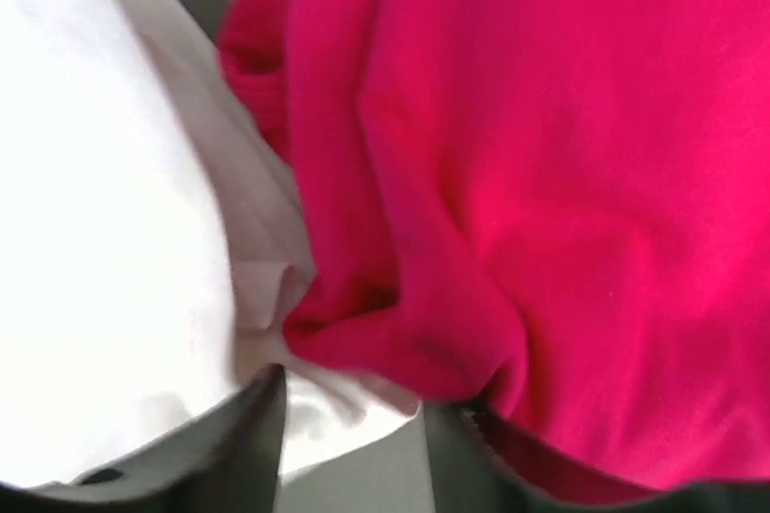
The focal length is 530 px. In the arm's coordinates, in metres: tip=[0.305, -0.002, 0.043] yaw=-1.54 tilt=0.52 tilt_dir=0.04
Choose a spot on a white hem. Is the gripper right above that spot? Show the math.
White hem: pixel (327, 412)
Going straight down, the gripper lands at: (354, 373)
Error right in the picture ~ -0.008 m
Error up in the picture ~ -0.018 m
Picture right, in the arm's axes = (cos(yaw), sin(yaw)) = (cos(-1.54), sin(-1.54)) = (0.031, -1.000)
Picture up, in the arm's axes = (-sin(yaw), cos(yaw)) = (1.000, 0.031)
Move = error right * picture right + error up * picture up = -0.008 * (0.031, -1.000) + (-0.018) * (1.000, 0.031) = (-0.018, 0.007) m
New position = tip + move = (0.305, -0.002) + (-0.018, 0.007) = (0.287, 0.005) m
Distance to move = sqrt((-0.018)**2 + 0.007**2) = 0.019 m
Lined up (within 0.02 m)? 0.019 < 0.02, so yes
